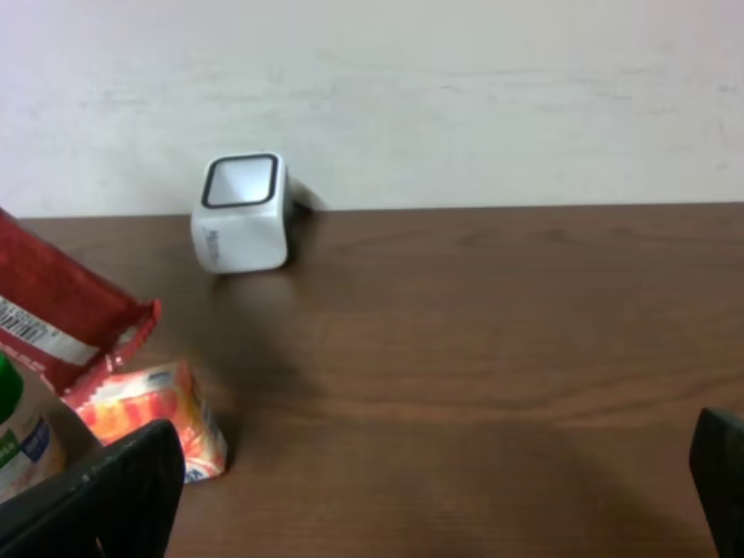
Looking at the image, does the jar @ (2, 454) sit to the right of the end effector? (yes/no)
No.
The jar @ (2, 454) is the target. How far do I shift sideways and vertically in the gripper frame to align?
225 millimetres left / 122 millimetres down.
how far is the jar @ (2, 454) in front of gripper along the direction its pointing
125 millimetres.
